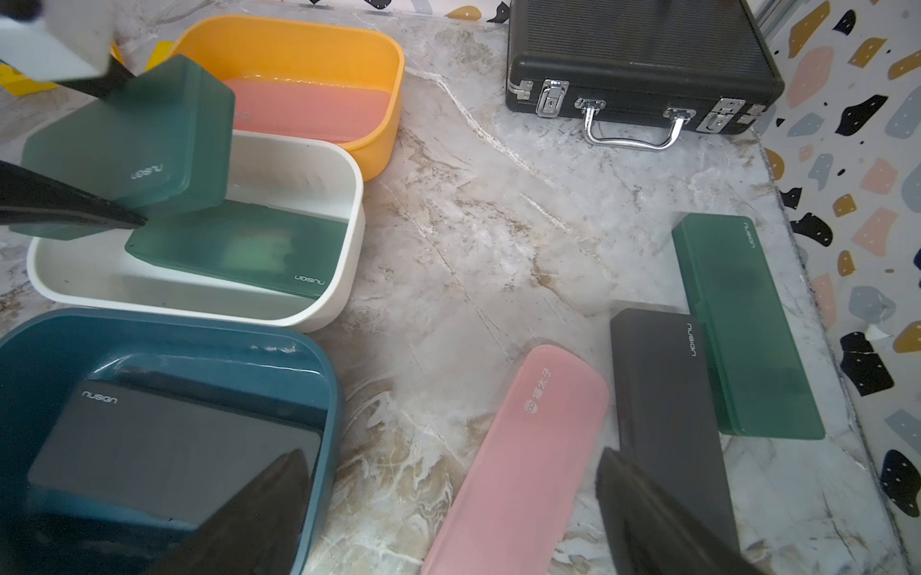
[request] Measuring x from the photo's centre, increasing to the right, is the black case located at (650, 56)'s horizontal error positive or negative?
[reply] positive
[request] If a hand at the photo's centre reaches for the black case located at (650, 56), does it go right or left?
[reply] right
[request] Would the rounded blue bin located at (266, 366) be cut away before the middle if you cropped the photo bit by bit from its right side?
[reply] no
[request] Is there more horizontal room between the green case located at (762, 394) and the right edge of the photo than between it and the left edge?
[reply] no
